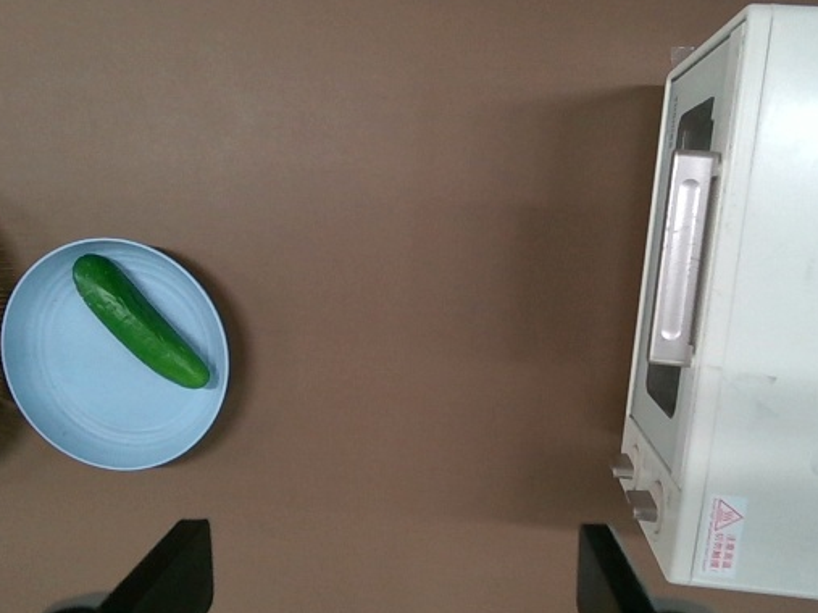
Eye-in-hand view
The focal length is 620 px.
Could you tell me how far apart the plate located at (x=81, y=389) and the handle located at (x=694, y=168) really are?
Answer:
592 millimetres
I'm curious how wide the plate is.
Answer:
222 millimetres
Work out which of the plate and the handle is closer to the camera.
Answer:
the handle
